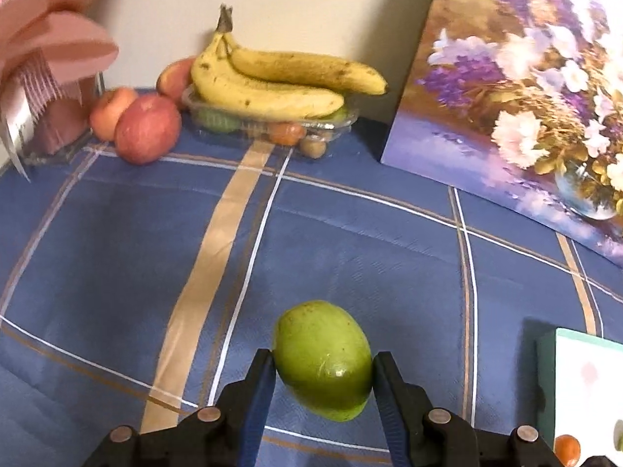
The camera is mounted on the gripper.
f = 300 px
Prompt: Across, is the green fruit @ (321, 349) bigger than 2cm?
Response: Yes.

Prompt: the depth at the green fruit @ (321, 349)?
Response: 10.1cm.

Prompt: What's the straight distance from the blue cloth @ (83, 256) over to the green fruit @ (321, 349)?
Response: 24.2cm.

